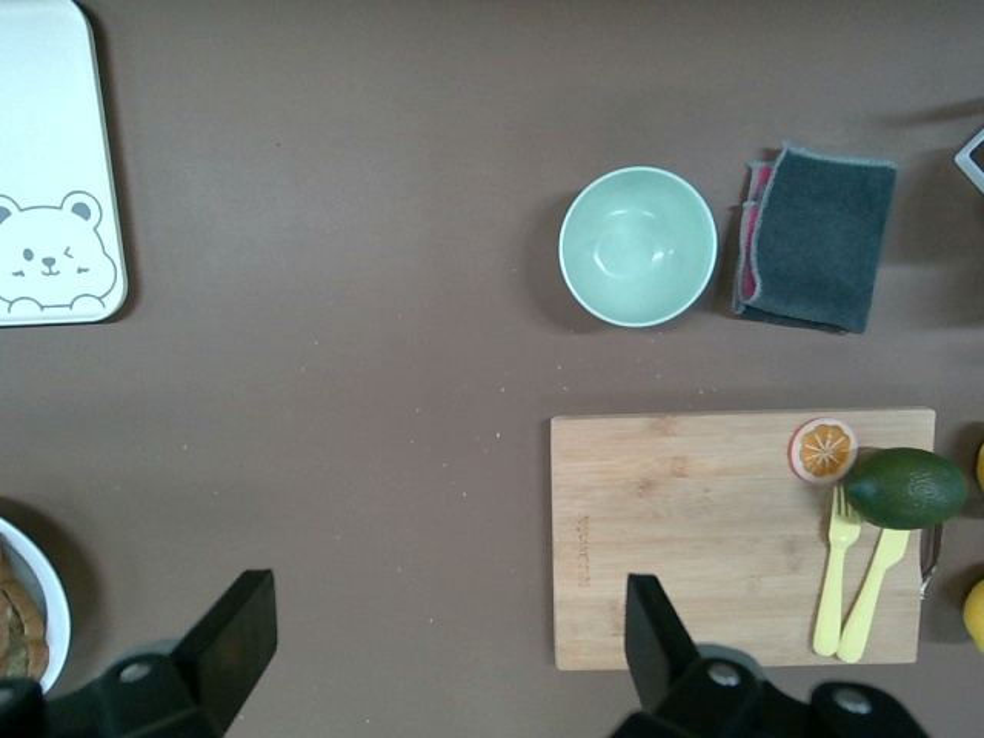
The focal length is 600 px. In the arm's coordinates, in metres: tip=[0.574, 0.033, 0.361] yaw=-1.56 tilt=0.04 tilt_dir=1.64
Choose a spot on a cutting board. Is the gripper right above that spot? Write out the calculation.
Cutting board: at (692, 538)
Going straight down, the gripper lands at: (494, 390)
Error right in the image ≈ 0.175 m
Error up in the image ≈ -0.133 m
Image right, in the arm's axes = (cos(yaw), sin(yaw)) = (cos(-1.56), sin(-1.56)) = (0.011, -1.000)
Image up, in the arm's axes = (-sin(yaw), cos(yaw)) = (1.000, 0.011)
Move = error right × image right + error up × image up = 0.175 × (0.011, -1.000) + (-0.133) × (1.000, 0.011) = (-0.131, -0.176) m
Goal = tip + move = (0.574, 0.033) + (-0.131, -0.176) = (0.443, -0.143) m
Length of the move = √((-0.131)² + (-0.176)²) = 0.219 m
Lined up (within 0.02 m)? 0.219 ≥ 0.02, so no
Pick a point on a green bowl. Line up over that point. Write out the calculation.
Green bowl: at (638, 246)
Going straight down, the gripper lands at: (494, 390)
Error right in the image ≈ 0.120 m
Error up in the image ≈ 0.122 m
Image right, in the arm's axes = (cos(yaw), sin(yaw)) = (cos(-1.56), sin(-1.56)) = (0.011, -1.000)
Image up, in the arm's axes = (-sin(yaw), cos(yaw)) = (1.000, 0.011)
Move = error right × image right + error up × image up = 0.120 × (0.011, -1.000) + 0.122 × (1.000, 0.011) = (0.123, -0.119) m
Goal = tip + move = (0.574, 0.033) + (0.123, -0.119) = (0.697, -0.086) m
Length of the move = √(0.123² + (-0.119)²) = 0.171 m
Already lined up (within 0.02 m)? 0.171 ≥ 0.02, so no
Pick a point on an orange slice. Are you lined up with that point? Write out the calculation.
Orange slice: at (823, 448)
Going straight down, the gripper lands at: (494, 390)
Error right in the image ≈ 0.281 m
Error up in the image ≈ -0.049 m
Image right, in the arm's axes = (cos(yaw), sin(yaw)) = (cos(-1.56), sin(-1.56)) = (0.011, -1.000)
Image up, in the arm's axes = (-sin(yaw), cos(yaw)) = (1.000, 0.011)
Move = error right × image right + error up × image up = 0.281 × (0.011, -1.000) + (-0.049) × (1.000, 0.011) = (-0.046, -0.282) m
Goal = tip + move = (0.574, 0.033) + (-0.046, -0.282) = (0.528, -0.249) m
Length of the move = √((-0.046)² + (-0.282)²) = 0.286 m
Lined up (within 0.02 m)? 0.286 ≥ 0.02, so no
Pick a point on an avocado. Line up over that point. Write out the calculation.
Avocado: at (907, 486)
Going straight down, the gripper lands at: (494, 390)
Error right in the image ≈ 0.320 m
Error up in the image ≈ -0.066 m
Image right, in the arm's axes = (cos(yaw), sin(yaw)) = (cos(-1.56), sin(-1.56)) = (0.011, -1.000)
Image up, in the arm's axes = (-sin(yaw), cos(yaw)) = (1.000, 0.011)
Move = error right × image right + error up × image up = 0.320 × (0.011, -1.000) + (-0.066) × (1.000, 0.011) = (-0.062, -0.321) m
Goal = tip + move = (0.574, 0.033) + (-0.062, -0.321) = (0.512, -0.288) m
Length of the move = √((-0.062)² + (-0.321)²) = 0.327 m
Already lined up (within 0.02 m)? 0.327 ≥ 0.02, so no
